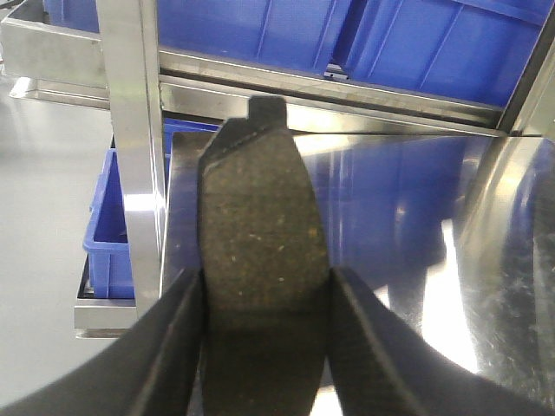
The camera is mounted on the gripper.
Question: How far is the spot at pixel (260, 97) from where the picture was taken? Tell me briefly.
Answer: It's about 12.0 centimetres away.

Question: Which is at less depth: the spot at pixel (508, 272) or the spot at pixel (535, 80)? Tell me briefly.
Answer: The spot at pixel (508, 272) is closer.

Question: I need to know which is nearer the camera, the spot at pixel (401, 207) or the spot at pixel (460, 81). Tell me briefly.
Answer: Going with the spot at pixel (401, 207).

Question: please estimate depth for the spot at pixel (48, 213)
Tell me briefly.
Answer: About 171.7 centimetres.

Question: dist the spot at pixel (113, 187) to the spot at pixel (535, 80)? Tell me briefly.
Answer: Close to 86.3 centimetres.

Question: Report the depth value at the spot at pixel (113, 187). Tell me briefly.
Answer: Its depth is about 100.4 centimetres.

